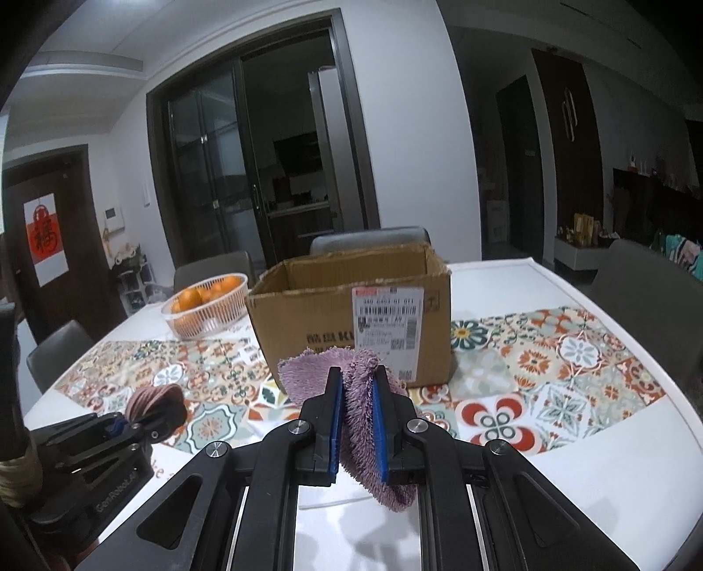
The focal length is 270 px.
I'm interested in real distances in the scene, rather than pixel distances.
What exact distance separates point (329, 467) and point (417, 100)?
1594mm

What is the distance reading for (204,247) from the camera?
178.2cm

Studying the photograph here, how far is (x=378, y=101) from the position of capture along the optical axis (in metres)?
1.165

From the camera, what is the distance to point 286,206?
11.713 ft

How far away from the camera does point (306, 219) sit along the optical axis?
3.391 m

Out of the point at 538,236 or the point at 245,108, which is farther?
the point at 538,236

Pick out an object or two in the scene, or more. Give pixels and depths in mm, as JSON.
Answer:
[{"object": "fluffy purple towel", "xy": [358, 409], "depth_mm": 107}, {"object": "box", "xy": [347, 318], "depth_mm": 290}, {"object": "pink cloth", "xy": [150, 398], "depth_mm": 138}]

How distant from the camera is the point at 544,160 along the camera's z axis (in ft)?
6.187

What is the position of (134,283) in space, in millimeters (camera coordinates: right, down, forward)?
(-1738, -147, 1603)

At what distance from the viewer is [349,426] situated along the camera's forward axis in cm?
10.6

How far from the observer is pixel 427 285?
0.266 m

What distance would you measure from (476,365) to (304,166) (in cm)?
362.4

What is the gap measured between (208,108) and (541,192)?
307.0 cm

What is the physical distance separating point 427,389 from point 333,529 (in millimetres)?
206

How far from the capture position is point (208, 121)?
4.452 feet

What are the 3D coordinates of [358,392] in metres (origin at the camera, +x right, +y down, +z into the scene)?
(0.001, 0.038, 0.109)

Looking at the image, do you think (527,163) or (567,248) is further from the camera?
(527,163)

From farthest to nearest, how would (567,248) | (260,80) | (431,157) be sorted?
(260,80), (567,248), (431,157)
